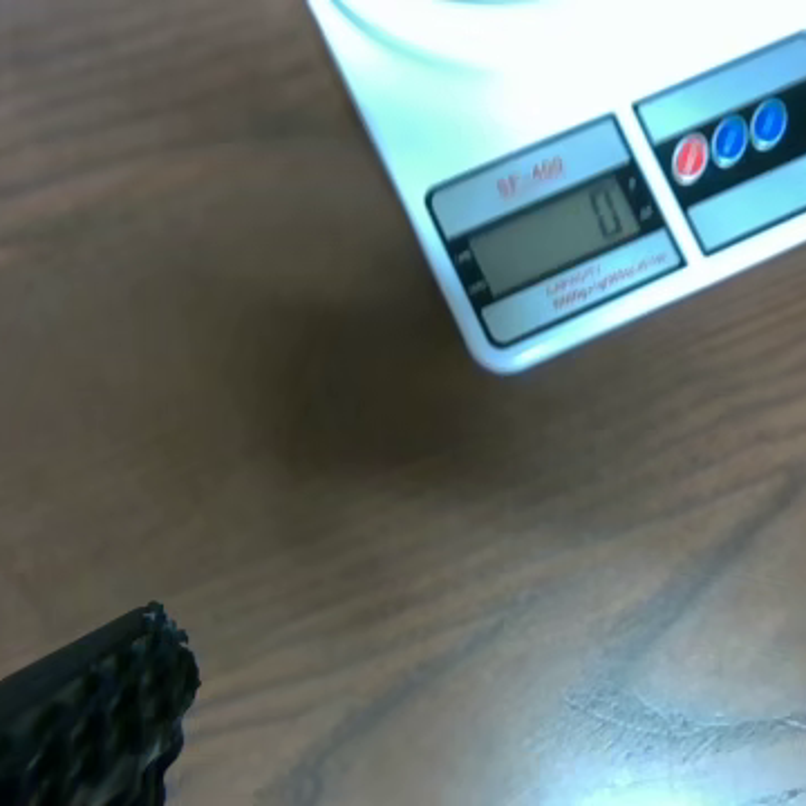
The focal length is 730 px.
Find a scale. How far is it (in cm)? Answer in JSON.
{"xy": [625, 144], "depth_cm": 23.2}
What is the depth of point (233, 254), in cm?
24.5
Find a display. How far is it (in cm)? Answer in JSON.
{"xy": [560, 233], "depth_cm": 22.9}
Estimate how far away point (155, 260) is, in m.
0.245
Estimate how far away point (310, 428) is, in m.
0.234
